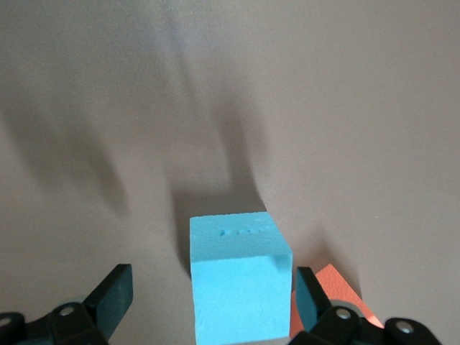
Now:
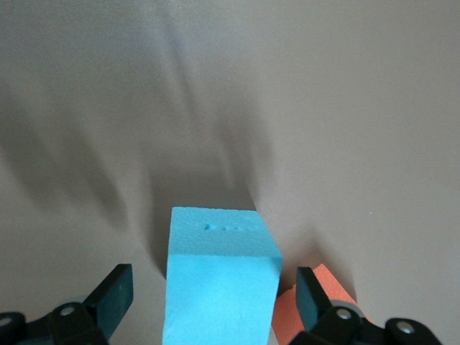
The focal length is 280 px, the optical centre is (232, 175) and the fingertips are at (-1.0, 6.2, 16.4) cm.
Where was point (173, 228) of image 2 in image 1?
[192, 237]
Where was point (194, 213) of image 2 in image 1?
[210, 221]
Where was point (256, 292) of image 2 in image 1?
[271, 287]
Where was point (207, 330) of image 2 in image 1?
[233, 325]
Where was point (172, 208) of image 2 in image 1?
[190, 219]
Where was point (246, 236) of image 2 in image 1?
[258, 237]
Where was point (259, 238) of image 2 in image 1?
[270, 238]
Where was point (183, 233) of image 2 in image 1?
[202, 241]
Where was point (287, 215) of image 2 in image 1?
[298, 218]
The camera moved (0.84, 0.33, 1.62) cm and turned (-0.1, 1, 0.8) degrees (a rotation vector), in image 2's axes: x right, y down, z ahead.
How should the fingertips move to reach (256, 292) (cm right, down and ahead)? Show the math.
Match in image 1: (271, 287)
Lens distortion: small
Corrected for the turn = (271, 287) rotated by (0.1, -1, -0.8) degrees = (268, 286)
Parallax in x = 268 - 256 = 12 px
Pixels from centre = 268 - 232 = 36 px
Depth = (focal length * move right - pixels from centre * move ahead) / parallax = (280 * 0.84 - 36 * 1.62) / 12 = (235.2 - 58.32) / 12 = 176.88 / 12 = 14.7 cm
Right of the camera = (x - centre x) * depth / focal length = (256 - 232) * 14.7 / 280 = 1.3 cm
Down from the camera = (y - centre y) * depth / focal length = (292 - 175) * 14.7 / 280 = 6.1 cm
From the fingertips = (right, down, depth) - fingertips = (1.3, 6.1, 14.7) - (-1.0, 6.2, 16.4) = (2.3, -0.1, -1.7) cm
Would the fingertips close on that exact spot? maybe
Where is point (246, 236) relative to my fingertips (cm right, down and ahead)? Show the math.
Match in image 1: (258, 237)
Lens distortion: small
Corrected for the turn = (258, 237) rotated by (0.1, -1, -0.8) degrees = (254, 236)
Parallax in x = 254 - 246 = 8 px, too small to triangulate
Depth: about 15.9 cm
Right of the camera = (x - centre x) * depth / focal length = (246 - 232) * 15.9 / 280 = 0.8 cm
Down from the camera = (y - centre y) * depth / focal length = (236 - 175) * 15.9 / 280 = 3.5 cm
From the fingertips = (right, down, depth) - fingertips = (0.8, 3.5, 15.9) - (-1.0, 6.2, 16.4) = (1.8, -2.7, -0.5) cm
Would the fingertips close on that exact spot? no
